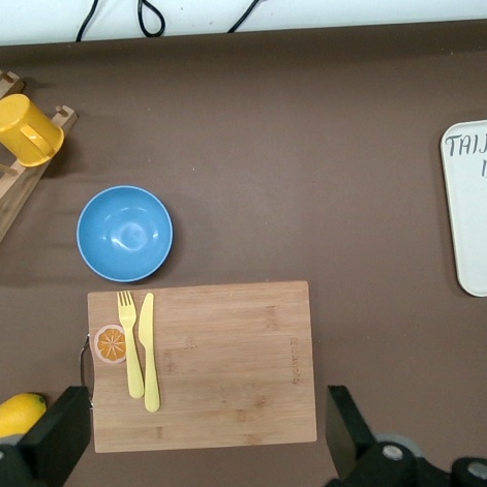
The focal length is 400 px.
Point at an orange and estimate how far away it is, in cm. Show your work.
Location: (110, 337)
Edge pixels: (109, 325), (109, 362)
Apparent size = 362 - 325 = 37 px
Real size ≈ 5.5 cm
Distance = focal length * real size / apparent size = 400 * 5.5 / 37 = 59.5 cm
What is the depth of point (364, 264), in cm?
61.0
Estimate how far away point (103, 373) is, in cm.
58.9
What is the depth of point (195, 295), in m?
0.595
